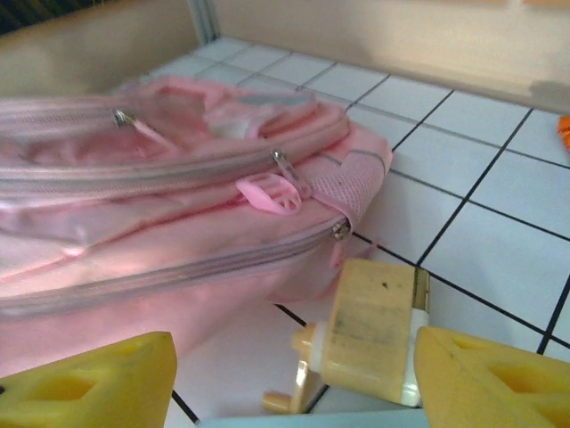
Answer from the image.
Follow the gripper's pointing line: does it get within 4 cm of the tan block at (x=370, y=342)?
A. Yes
B. No
Answer:
B
What advance is still needed to bring the fingertips level with the tan block at (x=370, y=342)?
A. 9.0 cm
B. 15.6 cm
Answer:
A
